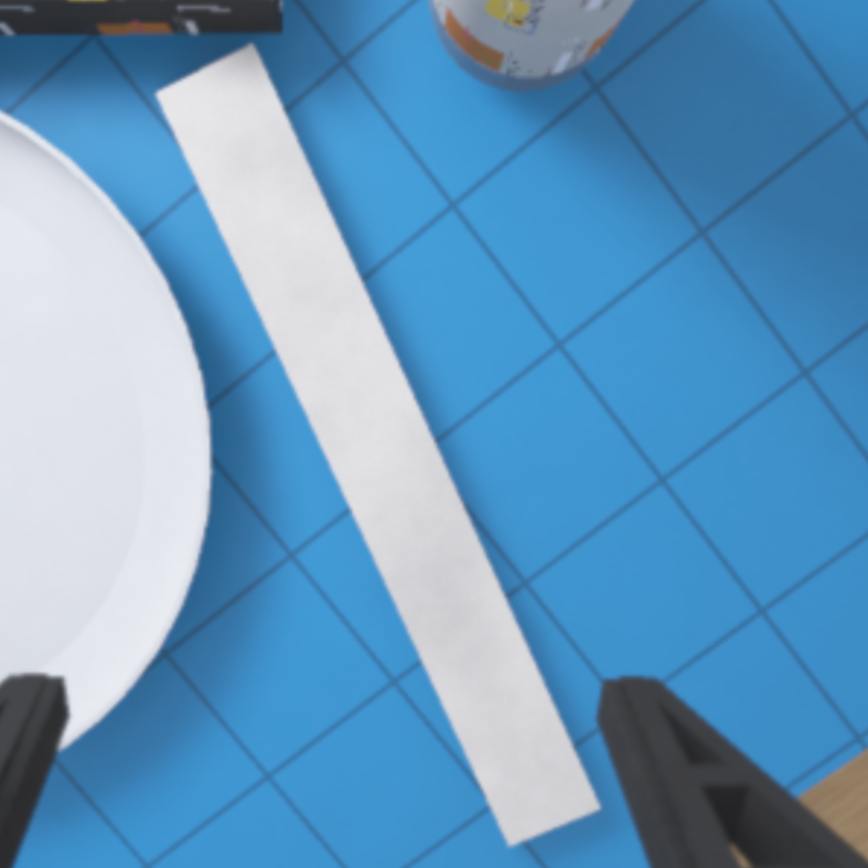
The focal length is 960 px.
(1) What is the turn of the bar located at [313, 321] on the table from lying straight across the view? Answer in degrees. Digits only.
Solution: 65
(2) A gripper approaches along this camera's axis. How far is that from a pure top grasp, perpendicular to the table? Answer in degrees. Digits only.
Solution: 4
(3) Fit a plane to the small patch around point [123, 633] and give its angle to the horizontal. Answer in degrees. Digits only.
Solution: 24
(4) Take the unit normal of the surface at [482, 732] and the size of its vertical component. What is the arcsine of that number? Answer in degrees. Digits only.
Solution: 90
